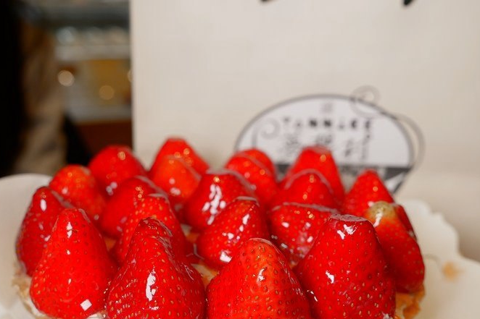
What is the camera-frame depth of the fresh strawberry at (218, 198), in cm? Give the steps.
Edge pixels: (184, 219), (246, 181)
True size parallel to the image plane ≈ 3.3 cm
Size in pixels = √((246 − 184)² + (219 − 181)²) = 73 px
Focal length ≈ 570 px
Distance from the camera = focal length × true size ÷ size in pixels = 570 × 3.3 ÷ 73 = 25.8 cm
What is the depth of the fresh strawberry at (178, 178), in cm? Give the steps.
Edge pixels: (158, 162), (191, 195)
True size parallel to the image plane ≈ 2.4 cm
Size in pixels = √((191 − 158)² + (195 − 162)²) = 47 px
Distance from the camera = focal length × true size ÷ size in pixels = 570 × 2.4 ÷ 47 = 29.1 cm
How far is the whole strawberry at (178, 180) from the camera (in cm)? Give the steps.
Edge pixels: (156, 163), (189, 198)
True size parallel to the image plane ≈ 2.4 cm
Size in pixels = √((189 − 156)² + (198 − 163)²) = 48 px
Distance from the camera = focal length × true size ÷ size in pixels = 570 × 2.4 ÷ 48 = 28.5 cm
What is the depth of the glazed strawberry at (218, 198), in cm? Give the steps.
Edge pixels: (184, 219), (246, 180)
True size parallel to the image plane ≈ 3.3 cm
Size in pixels = √((246 − 184)² + (219 − 180)²) = 73 px
Distance from the camera = focal length × true size ÷ size in pixels = 570 × 3.3 ÷ 73 = 25.8 cm
